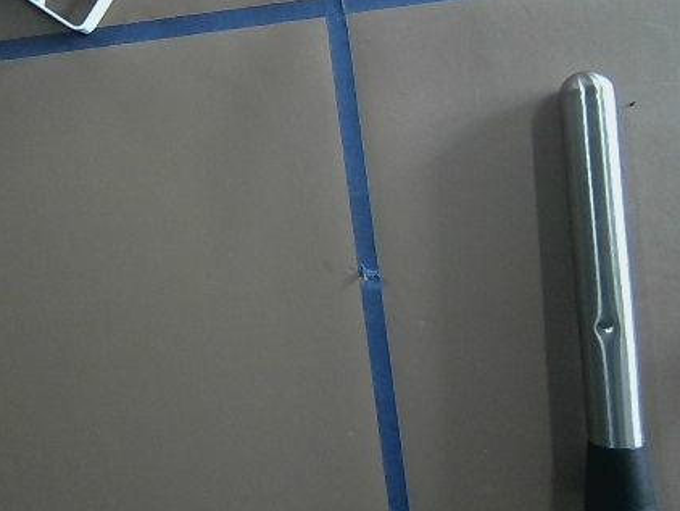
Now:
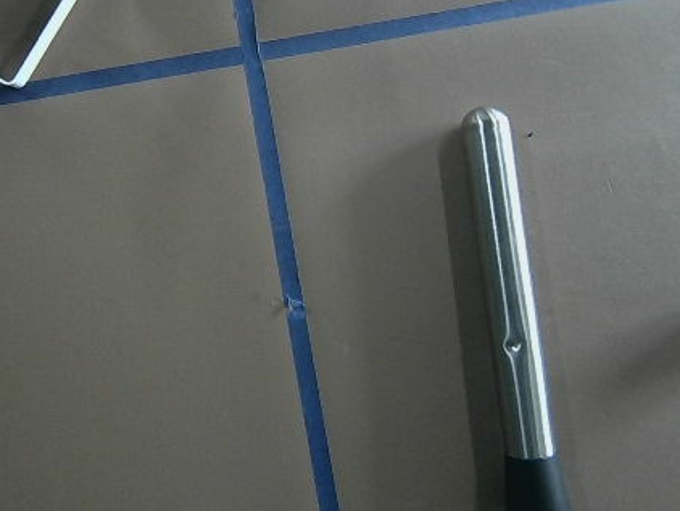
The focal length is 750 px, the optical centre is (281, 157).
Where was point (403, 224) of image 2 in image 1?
[490, 195]
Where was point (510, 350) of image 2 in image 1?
[601, 332]
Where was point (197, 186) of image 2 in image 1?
[271, 145]
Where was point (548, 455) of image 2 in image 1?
[636, 445]
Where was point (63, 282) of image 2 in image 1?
[127, 240]
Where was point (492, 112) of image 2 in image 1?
[595, 77]
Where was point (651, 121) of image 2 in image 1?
out of view
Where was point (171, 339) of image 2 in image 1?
[238, 304]
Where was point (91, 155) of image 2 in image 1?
[160, 108]
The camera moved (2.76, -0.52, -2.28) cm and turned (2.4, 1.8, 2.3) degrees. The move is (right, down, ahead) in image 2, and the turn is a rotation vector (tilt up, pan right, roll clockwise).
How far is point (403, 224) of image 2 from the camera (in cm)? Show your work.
Same point in image 1: (490, 195)
Lens distortion: small
Without the rotation = (490, 195) rotated by (-2.4, -1.8, -2.3) degrees = (467, 218)
Disparity in x = 467 - 403 = 64 px
Pixels from centre = 467 - 281 = 186 px
Depth = (focal length × move right - pixels from centre × move ahead) / disparity = (750 × 2.76 - 186 × (-2.28)) / 64 = (2070 - (-424.08)) / 64 = 2494.08 / 64 = 39.0 cm
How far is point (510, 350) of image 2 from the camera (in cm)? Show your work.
Same point in image 1: (601, 332)
Lens distortion: small
Without the rotation = (601, 332) rotated by (-2.4, -1.8, -2.3) degrees = (584, 350)
Disparity in x = 584 - 510 = 74 px
Pixels from centre = 584 - 281 = 303 px
Depth = (focal length × move right - pixels from centre × move ahead) / disparity = (750 × 2.76 - 303 × (-2.28)) / 74 = (2070 - (-690.84)) / 74 = 2760.84 / 74 = 37.3 cm
